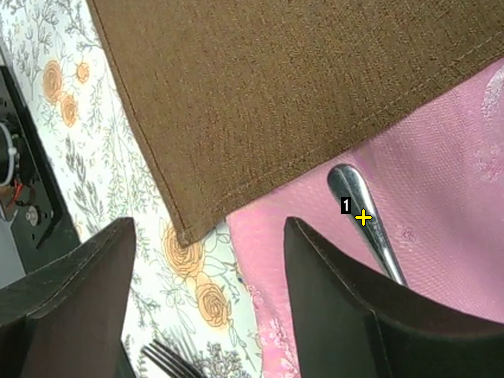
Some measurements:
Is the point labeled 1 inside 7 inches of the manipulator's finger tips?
yes
